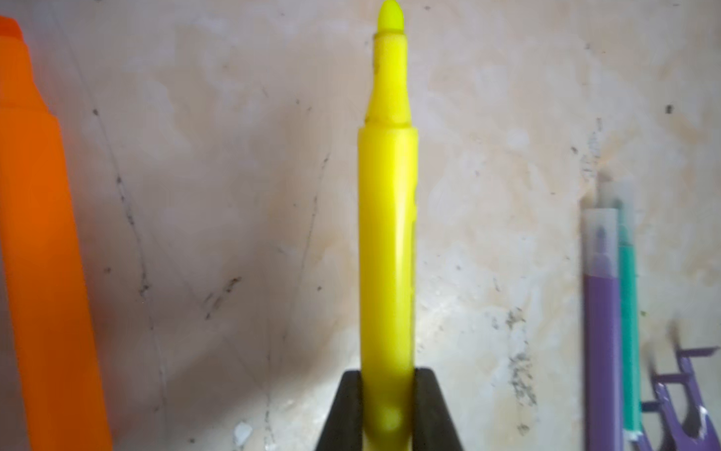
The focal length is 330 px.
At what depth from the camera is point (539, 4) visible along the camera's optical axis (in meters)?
0.175

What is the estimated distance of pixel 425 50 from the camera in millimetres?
149

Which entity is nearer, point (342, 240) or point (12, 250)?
point (12, 250)

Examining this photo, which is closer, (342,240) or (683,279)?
(342,240)

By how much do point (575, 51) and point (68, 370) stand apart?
0.262 meters

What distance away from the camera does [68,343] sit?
0.328 ft

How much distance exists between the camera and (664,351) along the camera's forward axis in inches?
8.22

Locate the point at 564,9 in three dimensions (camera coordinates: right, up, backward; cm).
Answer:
(12.2, 12.1, -18.1)

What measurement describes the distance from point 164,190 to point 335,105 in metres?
0.067

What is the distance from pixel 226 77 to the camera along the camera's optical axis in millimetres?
121

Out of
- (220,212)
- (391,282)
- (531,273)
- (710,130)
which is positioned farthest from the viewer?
(710,130)

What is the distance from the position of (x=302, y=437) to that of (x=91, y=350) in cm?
7.3

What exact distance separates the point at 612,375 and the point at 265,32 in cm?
22.6

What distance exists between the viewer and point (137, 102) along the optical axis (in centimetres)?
11.2

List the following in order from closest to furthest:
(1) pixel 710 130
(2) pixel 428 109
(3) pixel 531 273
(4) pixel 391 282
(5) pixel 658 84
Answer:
(4) pixel 391 282
(2) pixel 428 109
(3) pixel 531 273
(5) pixel 658 84
(1) pixel 710 130

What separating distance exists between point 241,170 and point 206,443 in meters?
0.086

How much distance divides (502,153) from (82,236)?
0.171 meters

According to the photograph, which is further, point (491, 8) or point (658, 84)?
point (658, 84)

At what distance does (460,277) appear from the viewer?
0.154 metres

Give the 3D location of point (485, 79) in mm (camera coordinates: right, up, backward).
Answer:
(64, 70, -161)

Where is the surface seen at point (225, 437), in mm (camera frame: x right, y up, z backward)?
(-45, -67, -122)

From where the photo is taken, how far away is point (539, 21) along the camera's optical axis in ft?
0.571

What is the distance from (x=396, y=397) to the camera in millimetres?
83
